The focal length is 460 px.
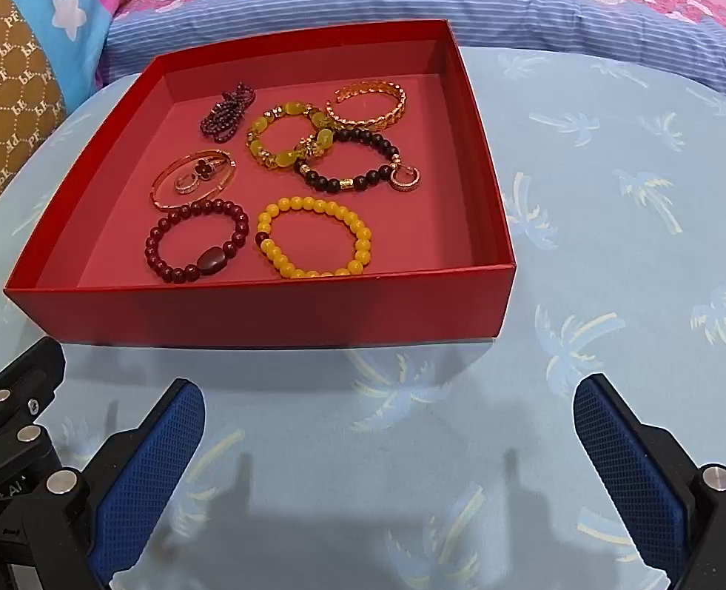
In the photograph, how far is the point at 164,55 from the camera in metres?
0.314

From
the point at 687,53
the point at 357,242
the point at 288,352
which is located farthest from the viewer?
the point at 687,53

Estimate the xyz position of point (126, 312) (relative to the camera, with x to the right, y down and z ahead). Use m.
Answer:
(-0.105, 0.010, 0.184)

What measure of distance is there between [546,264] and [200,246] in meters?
0.186

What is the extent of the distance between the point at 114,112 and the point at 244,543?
0.278 m

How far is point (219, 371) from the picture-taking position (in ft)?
0.667

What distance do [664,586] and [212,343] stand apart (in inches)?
8.76

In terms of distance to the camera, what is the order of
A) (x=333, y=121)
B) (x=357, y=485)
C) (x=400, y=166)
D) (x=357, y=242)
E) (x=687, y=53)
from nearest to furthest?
1. (x=357, y=485)
2. (x=357, y=242)
3. (x=400, y=166)
4. (x=333, y=121)
5. (x=687, y=53)

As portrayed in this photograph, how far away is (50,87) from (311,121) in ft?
0.992

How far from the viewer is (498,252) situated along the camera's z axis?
0.178m

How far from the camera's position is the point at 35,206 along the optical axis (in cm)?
29.8

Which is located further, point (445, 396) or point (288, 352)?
point (288, 352)

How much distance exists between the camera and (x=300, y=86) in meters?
0.336

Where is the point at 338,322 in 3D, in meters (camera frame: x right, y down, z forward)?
(-0.010, 0.011, 0.183)

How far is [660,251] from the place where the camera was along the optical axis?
0.210 m

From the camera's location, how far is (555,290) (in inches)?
8.10

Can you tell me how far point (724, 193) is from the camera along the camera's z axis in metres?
0.227

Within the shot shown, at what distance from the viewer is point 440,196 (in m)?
0.248

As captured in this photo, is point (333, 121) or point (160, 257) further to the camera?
point (333, 121)

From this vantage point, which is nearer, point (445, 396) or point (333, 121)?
point (445, 396)

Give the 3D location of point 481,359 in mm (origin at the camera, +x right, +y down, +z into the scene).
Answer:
(50, 28, 192)

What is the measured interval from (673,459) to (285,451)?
0.147 meters

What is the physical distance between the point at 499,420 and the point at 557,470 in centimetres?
3.2
